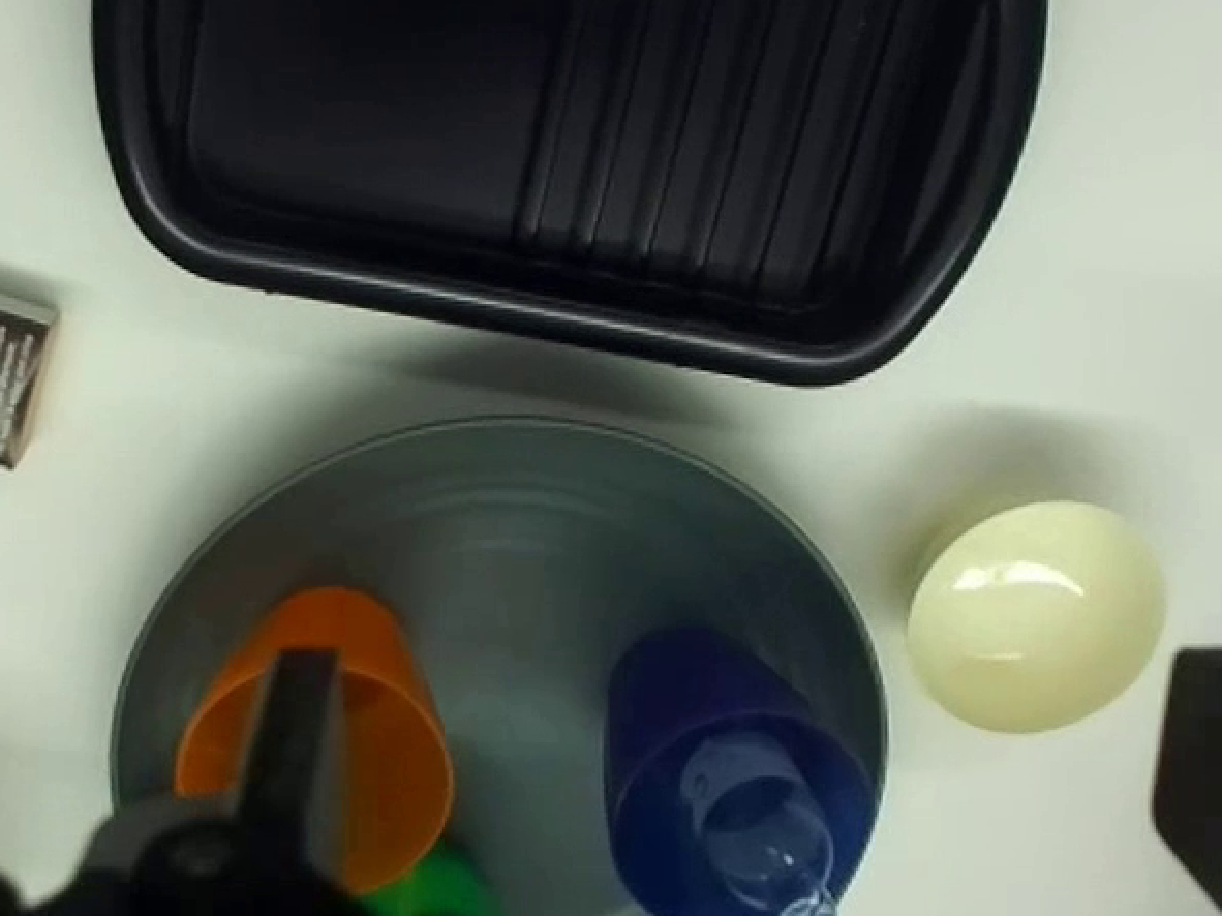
Is pulling the orange cup located at column 393, row 774 to the left in the photo a way to move it away from the blue cup located at column 662, row 689?
yes
Of the orange cup located at column 393, row 774 or the blue cup located at column 662, row 689, which one would someone be wrong to call the one on the right in this photo?
the orange cup
